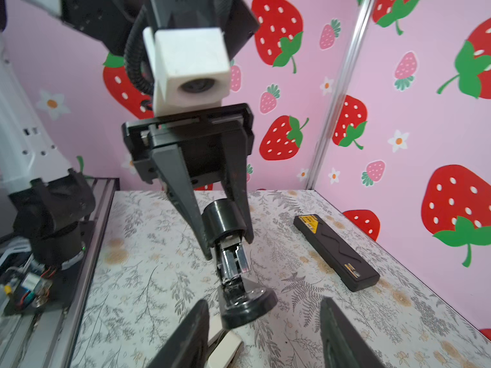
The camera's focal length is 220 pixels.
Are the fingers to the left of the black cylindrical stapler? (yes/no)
no
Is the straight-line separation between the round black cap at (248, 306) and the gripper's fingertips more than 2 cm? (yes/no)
yes
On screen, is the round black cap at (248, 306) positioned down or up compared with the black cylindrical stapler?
down
